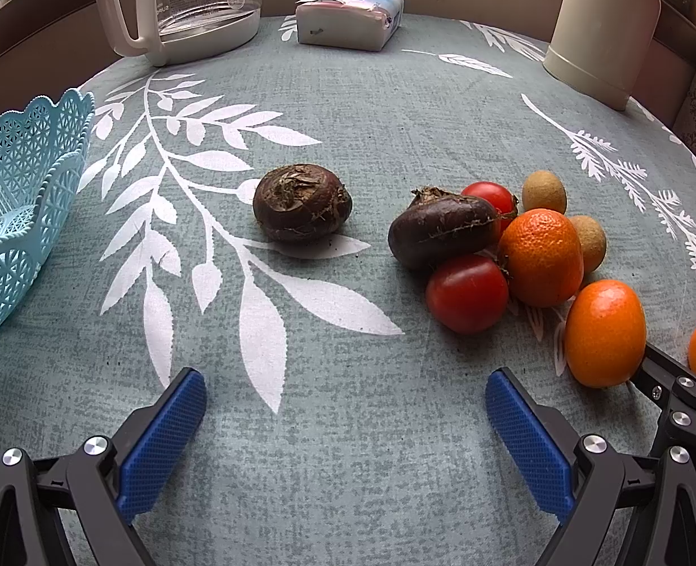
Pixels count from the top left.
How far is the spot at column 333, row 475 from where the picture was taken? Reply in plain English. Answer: About 9.4 cm.
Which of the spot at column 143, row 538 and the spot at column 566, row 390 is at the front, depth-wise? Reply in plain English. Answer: Should be the spot at column 143, row 538.
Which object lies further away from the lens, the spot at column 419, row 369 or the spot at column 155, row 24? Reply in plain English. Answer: It would be the spot at column 155, row 24.
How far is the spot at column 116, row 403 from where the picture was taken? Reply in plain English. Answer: Maybe 10.1 cm.
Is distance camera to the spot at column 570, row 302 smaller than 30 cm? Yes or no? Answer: yes
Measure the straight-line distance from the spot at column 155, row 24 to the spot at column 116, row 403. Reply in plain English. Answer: Roughly 36.7 cm in a straight line.
